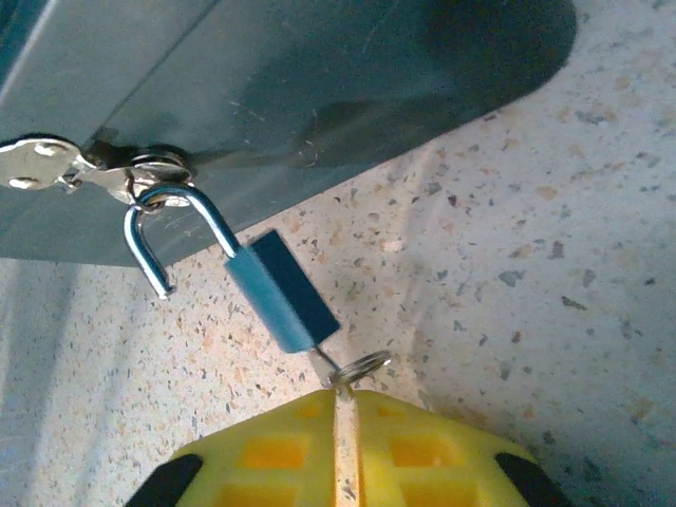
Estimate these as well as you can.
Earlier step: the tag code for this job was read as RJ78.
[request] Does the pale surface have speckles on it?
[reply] Yes, the pale surface is covered in small speckles.
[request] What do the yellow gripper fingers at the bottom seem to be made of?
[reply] Flexible plastic or rubber
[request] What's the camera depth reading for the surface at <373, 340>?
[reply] around 102 millimetres
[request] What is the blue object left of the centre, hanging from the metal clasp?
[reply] An open padlock
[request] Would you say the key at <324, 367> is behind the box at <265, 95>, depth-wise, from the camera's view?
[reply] yes
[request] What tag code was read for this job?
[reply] RJ78
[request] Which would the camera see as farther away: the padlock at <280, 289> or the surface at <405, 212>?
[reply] the surface at <405, 212>
